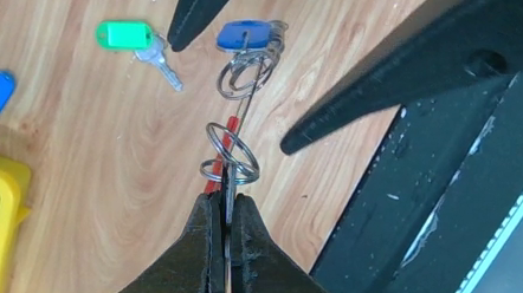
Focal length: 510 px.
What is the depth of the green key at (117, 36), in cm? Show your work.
Real size ≈ 4.7 cm
Endpoints: (96, 36), (153, 36)
Size in the image = 153 - 96 = 57 px
Distance from the camera = focal length × real size / size in the image = 510 × 4.7 / 57 = 42.1 cm
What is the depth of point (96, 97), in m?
0.427
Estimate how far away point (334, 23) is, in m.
0.391
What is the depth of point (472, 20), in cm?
10.3
